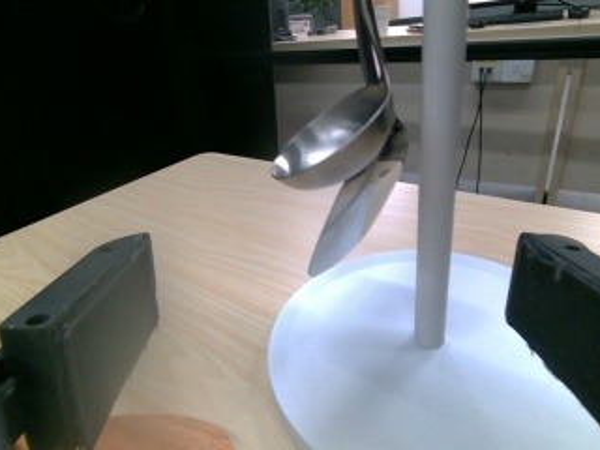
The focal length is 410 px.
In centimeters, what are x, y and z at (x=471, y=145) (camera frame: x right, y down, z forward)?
(58.9, -27.4, 140.2)

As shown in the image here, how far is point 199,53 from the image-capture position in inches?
56.78

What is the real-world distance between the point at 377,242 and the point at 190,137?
131.1 cm

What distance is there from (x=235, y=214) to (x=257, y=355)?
0.755 ft

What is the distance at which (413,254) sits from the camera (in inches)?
13.58

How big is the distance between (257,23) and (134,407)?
4.203 feet

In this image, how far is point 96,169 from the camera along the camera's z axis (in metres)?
1.409

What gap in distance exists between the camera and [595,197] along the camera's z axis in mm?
1283

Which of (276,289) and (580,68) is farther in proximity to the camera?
(580,68)

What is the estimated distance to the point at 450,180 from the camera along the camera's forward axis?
0.202 metres

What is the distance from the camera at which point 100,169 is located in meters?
1.417

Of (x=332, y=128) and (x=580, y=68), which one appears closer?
(x=332, y=128)

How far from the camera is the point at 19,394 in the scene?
61 millimetres

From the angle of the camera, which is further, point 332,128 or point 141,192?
point 141,192

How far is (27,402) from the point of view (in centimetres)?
6.2

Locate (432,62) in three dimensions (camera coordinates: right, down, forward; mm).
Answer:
(59, -72, 180)

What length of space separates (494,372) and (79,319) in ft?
0.761

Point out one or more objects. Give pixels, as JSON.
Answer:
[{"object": "ladle", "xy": [334, 141]}]
